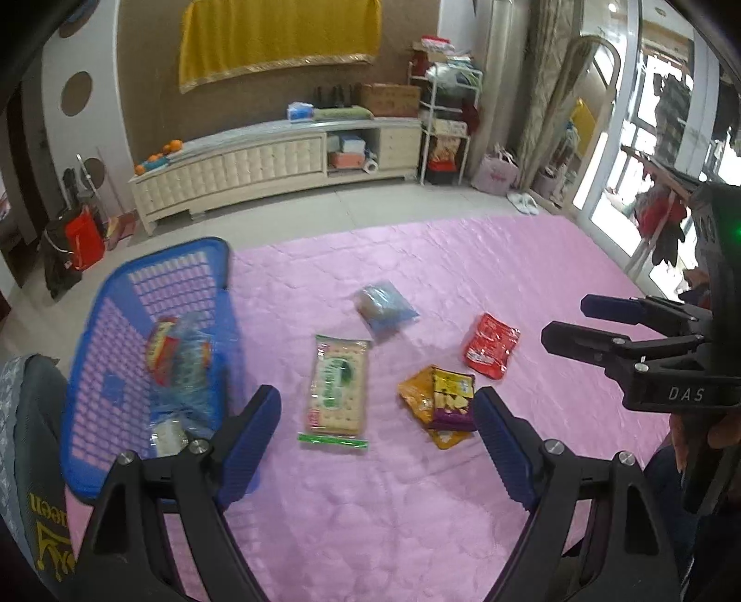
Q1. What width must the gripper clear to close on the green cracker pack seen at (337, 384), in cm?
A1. About 6.0 cm, judging by the image.

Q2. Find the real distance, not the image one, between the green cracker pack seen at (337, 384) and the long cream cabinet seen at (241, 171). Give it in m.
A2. I get 1.422 m.

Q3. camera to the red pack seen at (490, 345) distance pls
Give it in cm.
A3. Somewhere near 33.6 cm.

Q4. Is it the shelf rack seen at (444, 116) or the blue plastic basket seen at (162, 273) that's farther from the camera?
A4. The more distant is the shelf rack.

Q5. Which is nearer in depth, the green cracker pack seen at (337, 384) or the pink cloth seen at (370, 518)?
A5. The pink cloth is nearer.

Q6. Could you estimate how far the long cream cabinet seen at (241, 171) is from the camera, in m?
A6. I'd say 1.245 m.

